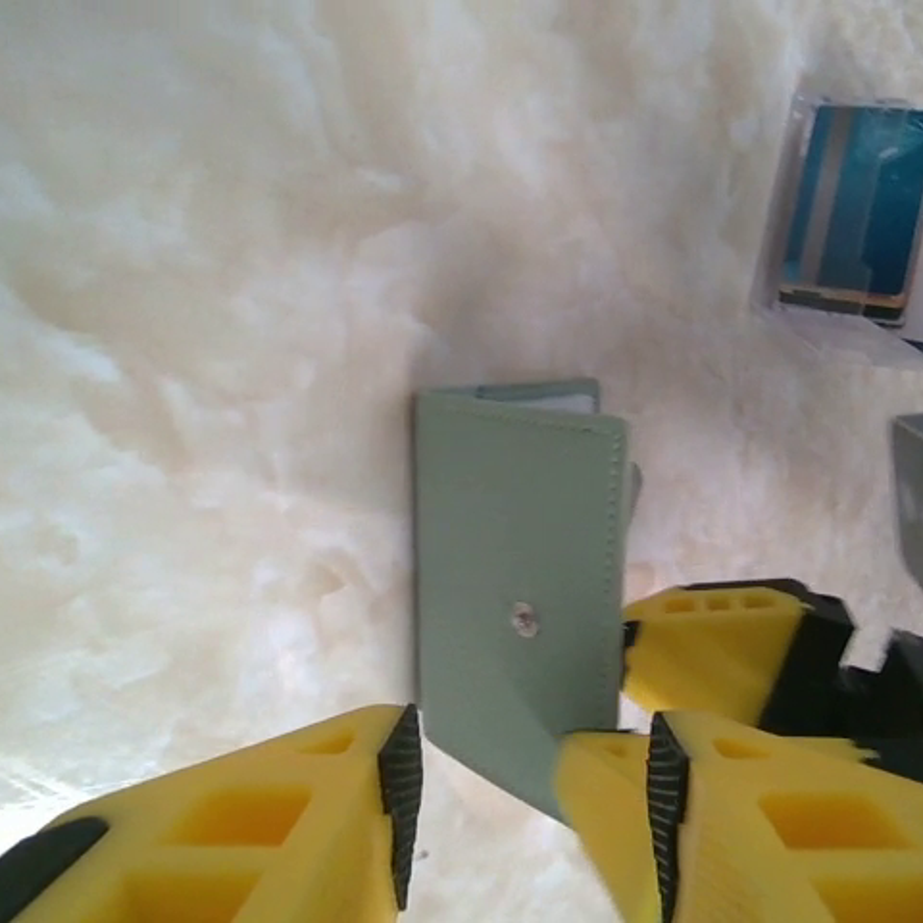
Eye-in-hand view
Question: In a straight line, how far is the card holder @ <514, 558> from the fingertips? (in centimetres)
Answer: I estimate 10.1 cm.

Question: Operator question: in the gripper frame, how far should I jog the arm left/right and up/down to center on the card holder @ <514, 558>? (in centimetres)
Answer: Go 0.5 cm left and 3.4 cm down.

